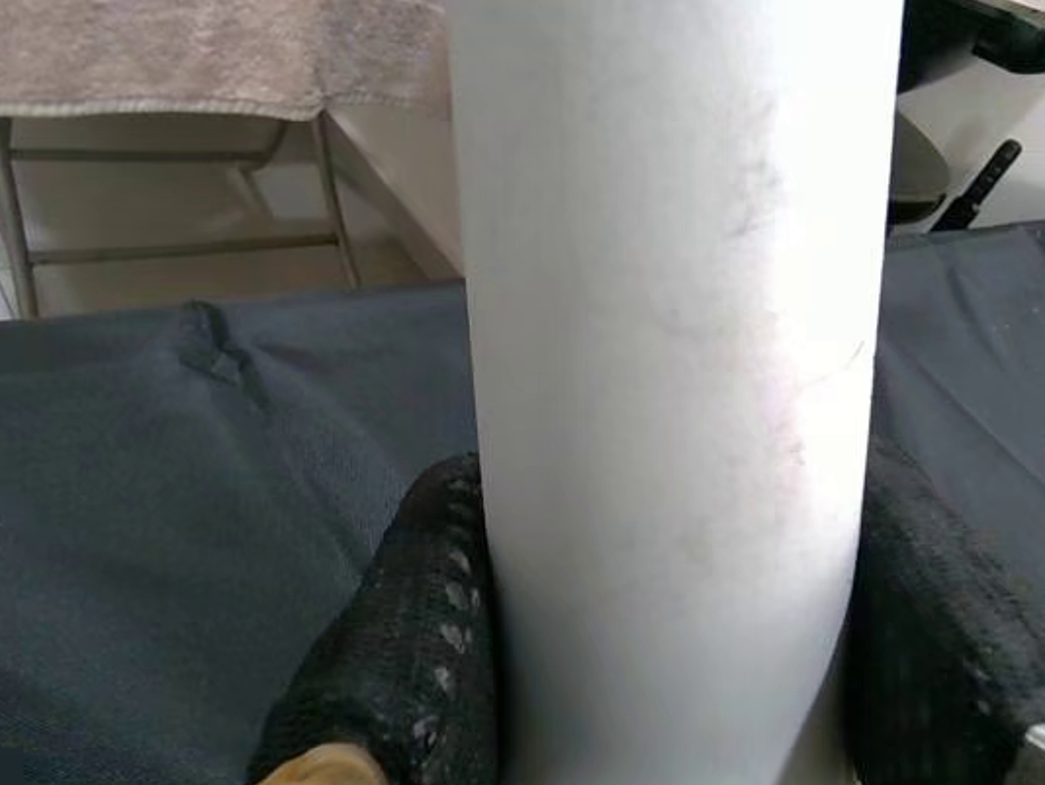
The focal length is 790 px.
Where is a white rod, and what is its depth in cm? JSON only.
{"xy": [676, 157], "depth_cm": 5.4}
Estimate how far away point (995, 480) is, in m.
0.286
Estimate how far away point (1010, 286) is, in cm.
43.7
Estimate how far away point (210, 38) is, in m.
0.598
